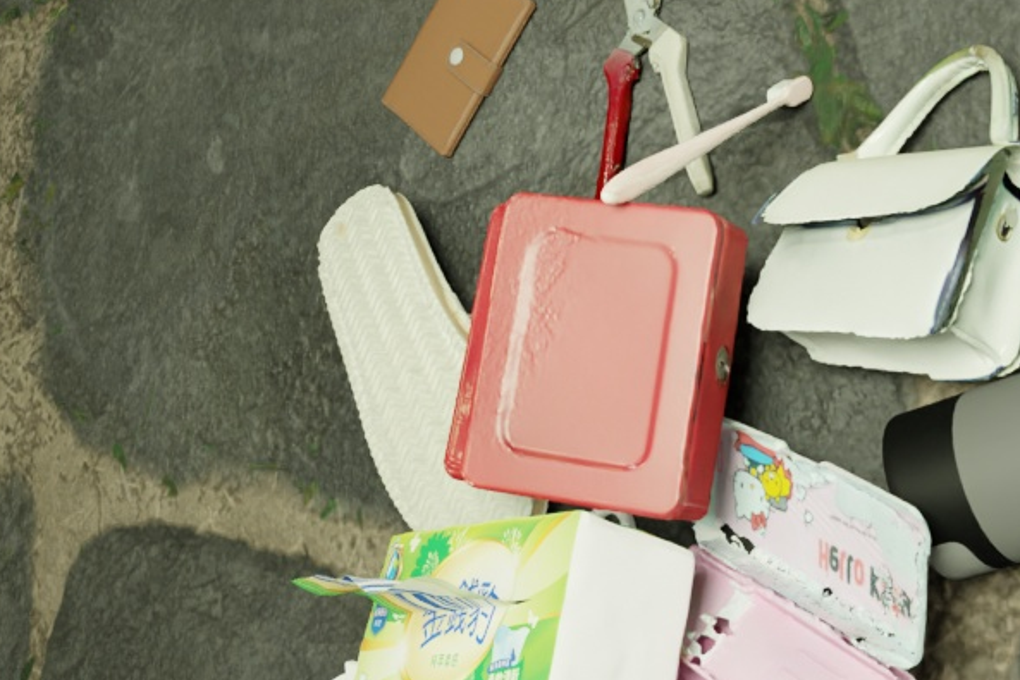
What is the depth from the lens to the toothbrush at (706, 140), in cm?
83.8
